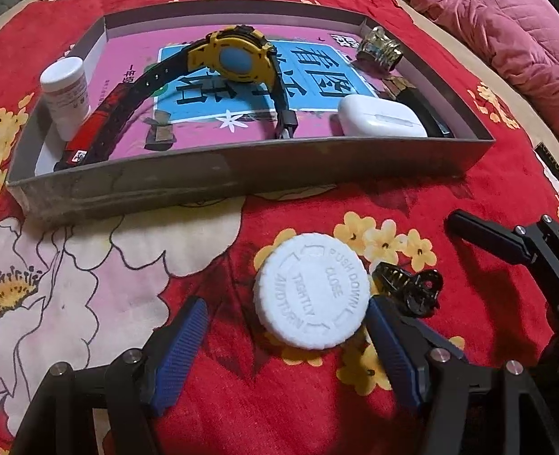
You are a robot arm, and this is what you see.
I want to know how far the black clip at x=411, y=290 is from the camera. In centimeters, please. 12.9
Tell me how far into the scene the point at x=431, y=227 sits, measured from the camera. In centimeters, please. 15.1
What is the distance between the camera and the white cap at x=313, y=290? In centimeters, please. 10.9
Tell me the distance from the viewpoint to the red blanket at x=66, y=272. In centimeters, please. 10.0
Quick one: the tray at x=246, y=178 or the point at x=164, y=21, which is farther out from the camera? point at x=164, y=21
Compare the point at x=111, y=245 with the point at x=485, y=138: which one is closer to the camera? point at x=111, y=245
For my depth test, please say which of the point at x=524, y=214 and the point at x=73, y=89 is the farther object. point at x=524, y=214
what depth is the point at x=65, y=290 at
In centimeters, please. 9.6
